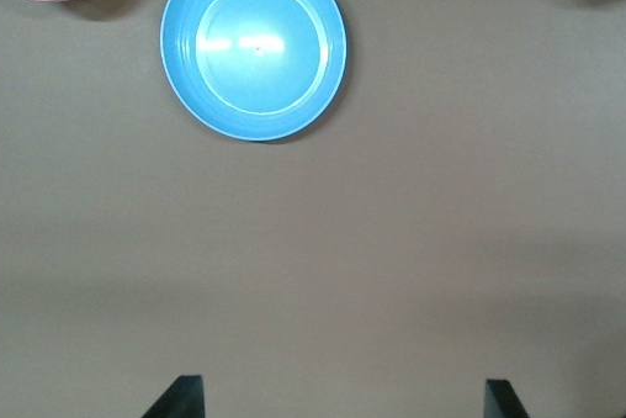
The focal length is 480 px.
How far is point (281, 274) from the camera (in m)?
0.584
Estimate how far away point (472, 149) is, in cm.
55.6
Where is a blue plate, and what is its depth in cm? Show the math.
Location: (252, 26)
Opposite edges: (160, 43), (345, 43)
Span in the image = 345 - 160 = 185 px
Physical span ~ 19.9 cm
Depth = focal length * physical span / span in the image = 480 * 19.9 / 185 = 51.6 cm
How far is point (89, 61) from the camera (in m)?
0.533
